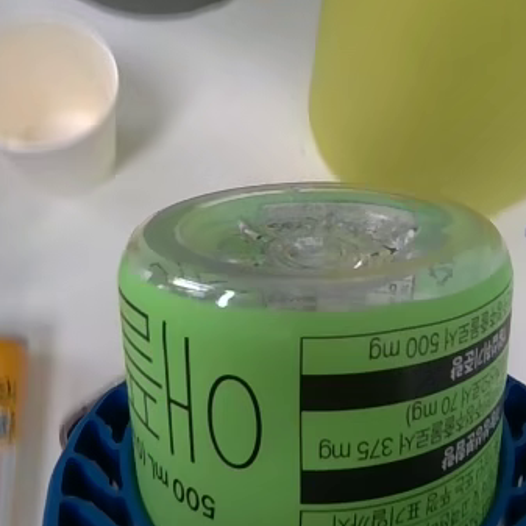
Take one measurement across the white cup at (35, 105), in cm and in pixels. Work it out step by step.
Real size ≈ 7.8 cm
Endpoints: (35, 21), (35, 180)
Size in the image = 180 - 21 = 159 px
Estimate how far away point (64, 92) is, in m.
0.334
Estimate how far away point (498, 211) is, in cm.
38.1
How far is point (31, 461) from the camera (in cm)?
28.6
